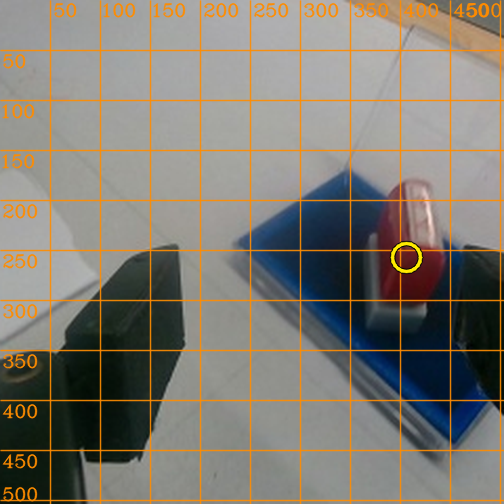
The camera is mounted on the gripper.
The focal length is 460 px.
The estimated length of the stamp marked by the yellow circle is 6.6 centimetres.
